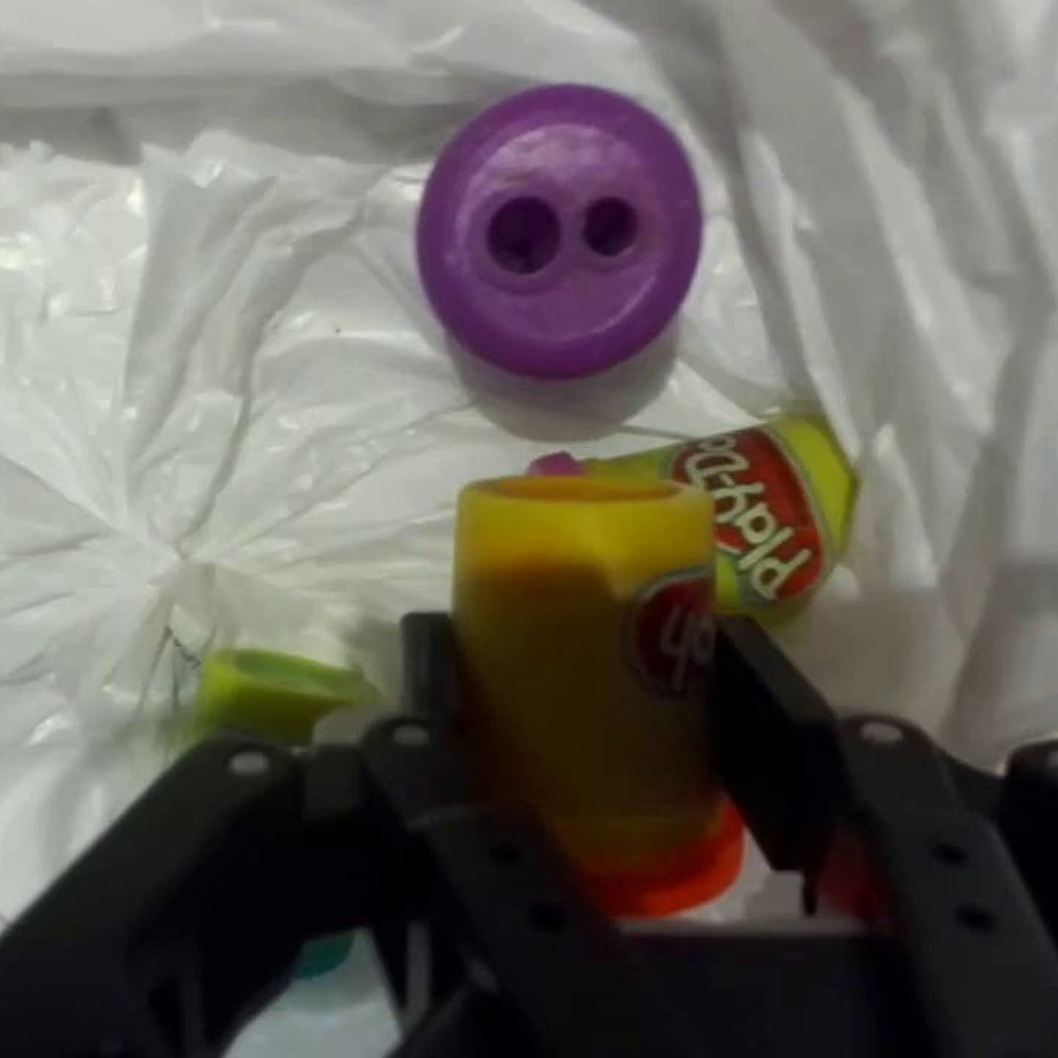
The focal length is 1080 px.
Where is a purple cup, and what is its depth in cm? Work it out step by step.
Location: (559, 303)
Endpoints: (558, 85), (558, 381)
Apparent size = 381 − 85 = 296 px
True size ≈ 4.5 cm
Distance = focal length × true size / apparent size = 1080 × 4.5 / 296 = 16.4 cm
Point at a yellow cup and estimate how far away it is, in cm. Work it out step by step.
Location: (567, 632)
Endpoints: (478, 705), (698, 686)
Apparent size = √((698 − 478)² + (705 − 686)²) = 221 px
True size ≈ 3.0 cm
Distance = focal length × true size / apparent size = 1080 × 3.0 / 221 = 14.7 cm
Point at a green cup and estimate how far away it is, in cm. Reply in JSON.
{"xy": [271, 698], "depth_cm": 20.9}
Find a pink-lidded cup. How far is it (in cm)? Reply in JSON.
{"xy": [770, 515], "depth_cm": 18.9}
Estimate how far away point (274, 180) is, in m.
0.21
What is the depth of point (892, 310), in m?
0.18
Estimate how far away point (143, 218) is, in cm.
21.6
